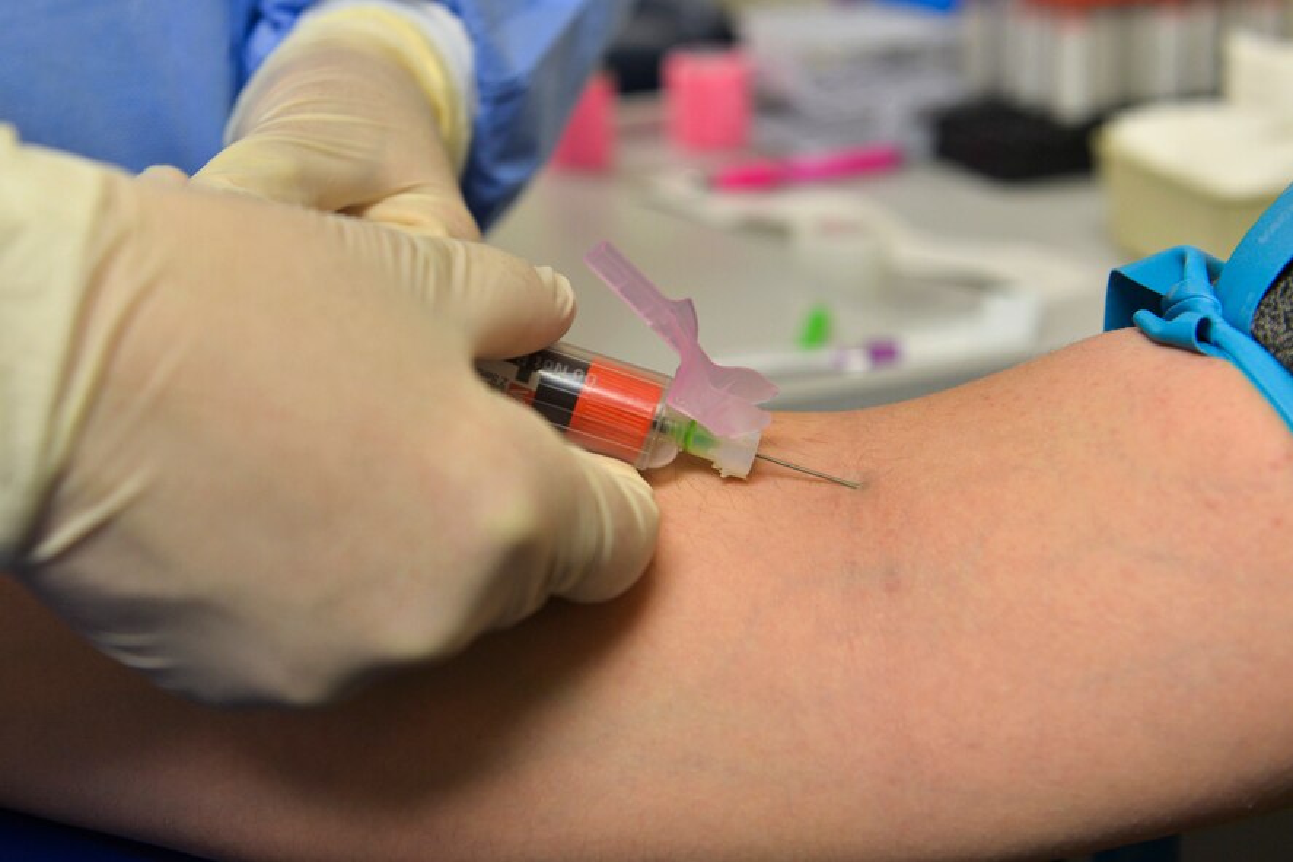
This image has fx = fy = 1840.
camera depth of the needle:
34.7 cm.
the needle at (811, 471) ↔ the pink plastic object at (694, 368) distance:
3.1 cm.
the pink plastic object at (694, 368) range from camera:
33.8 cm.
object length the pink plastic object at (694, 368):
4.5 cm.
